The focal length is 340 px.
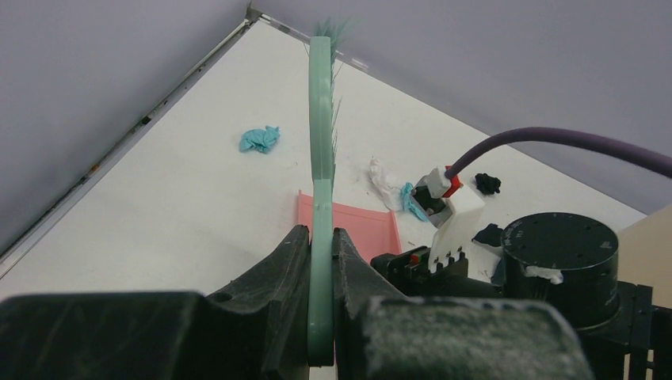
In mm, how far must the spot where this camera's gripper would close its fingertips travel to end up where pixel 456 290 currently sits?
162

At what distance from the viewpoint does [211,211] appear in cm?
41.7

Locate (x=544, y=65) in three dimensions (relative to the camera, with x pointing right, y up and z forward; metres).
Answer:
(0.388, 0.238, 0.626)

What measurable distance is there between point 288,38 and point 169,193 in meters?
0.421

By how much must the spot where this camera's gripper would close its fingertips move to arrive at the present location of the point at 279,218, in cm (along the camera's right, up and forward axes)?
(-6.6, -1.4, 29.4)

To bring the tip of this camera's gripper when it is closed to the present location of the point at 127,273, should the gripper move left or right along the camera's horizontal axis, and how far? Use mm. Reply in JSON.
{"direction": "left", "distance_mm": 205}

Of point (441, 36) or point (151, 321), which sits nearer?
point (151, 321)

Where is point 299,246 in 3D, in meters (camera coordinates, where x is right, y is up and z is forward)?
(-0.011, -0.017, 0.113)

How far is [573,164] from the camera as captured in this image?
760mm

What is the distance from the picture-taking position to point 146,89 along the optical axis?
0.479 m

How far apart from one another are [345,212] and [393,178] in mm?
110

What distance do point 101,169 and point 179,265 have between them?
6.12 inches

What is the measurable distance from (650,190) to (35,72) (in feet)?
3.506

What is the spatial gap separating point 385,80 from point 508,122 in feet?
0.913

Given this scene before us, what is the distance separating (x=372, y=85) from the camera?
68.5cm

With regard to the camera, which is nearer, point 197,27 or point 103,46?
point 103,46

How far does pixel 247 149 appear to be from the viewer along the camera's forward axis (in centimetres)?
48.9

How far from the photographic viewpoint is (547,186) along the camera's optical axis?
0.698 meters

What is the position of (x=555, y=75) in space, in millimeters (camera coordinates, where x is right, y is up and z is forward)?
(412, 221, 632)

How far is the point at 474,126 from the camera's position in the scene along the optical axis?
0.742 metres

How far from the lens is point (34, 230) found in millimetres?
363

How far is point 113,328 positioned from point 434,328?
0.030 metres

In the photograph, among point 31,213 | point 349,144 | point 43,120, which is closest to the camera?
point 43,120

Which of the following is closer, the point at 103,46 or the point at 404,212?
the point at 103,46

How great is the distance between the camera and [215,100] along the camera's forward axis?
520 mm

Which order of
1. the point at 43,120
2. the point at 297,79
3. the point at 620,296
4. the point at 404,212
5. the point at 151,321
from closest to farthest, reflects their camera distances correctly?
1. the point at 151,321
2. the point at 620,296
3. the point at 43,120
4. the point at 404,212
5. the point at 297,79

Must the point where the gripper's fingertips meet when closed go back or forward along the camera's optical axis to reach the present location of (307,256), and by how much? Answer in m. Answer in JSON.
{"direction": "back", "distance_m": 0.042}
